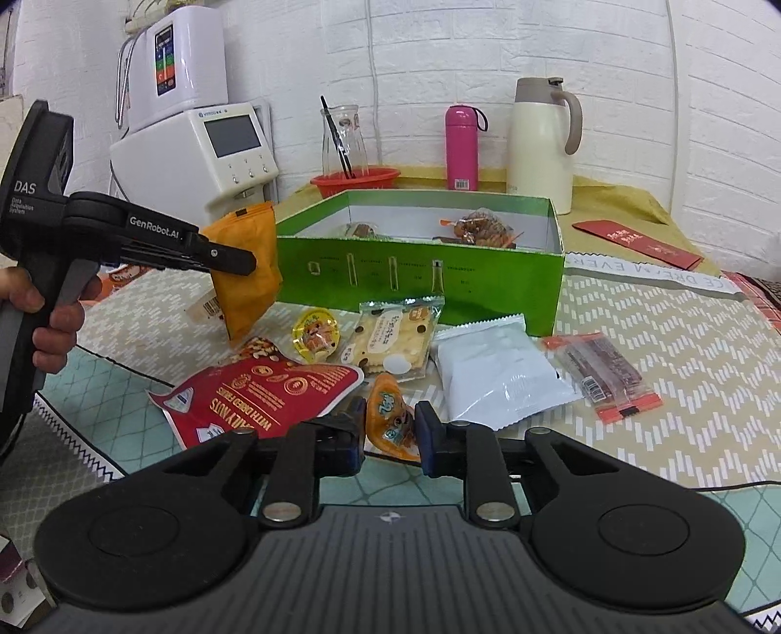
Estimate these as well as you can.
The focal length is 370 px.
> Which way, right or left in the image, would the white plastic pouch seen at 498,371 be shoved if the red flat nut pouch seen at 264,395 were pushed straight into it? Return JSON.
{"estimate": "right"}
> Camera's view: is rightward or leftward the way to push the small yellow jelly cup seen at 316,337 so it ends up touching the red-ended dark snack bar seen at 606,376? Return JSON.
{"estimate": "rightward"}
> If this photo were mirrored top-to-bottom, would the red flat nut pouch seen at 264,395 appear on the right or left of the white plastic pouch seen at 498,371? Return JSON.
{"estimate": "left"}
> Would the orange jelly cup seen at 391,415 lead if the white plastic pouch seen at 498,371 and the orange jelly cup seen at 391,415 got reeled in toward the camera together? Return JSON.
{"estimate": "yes"}
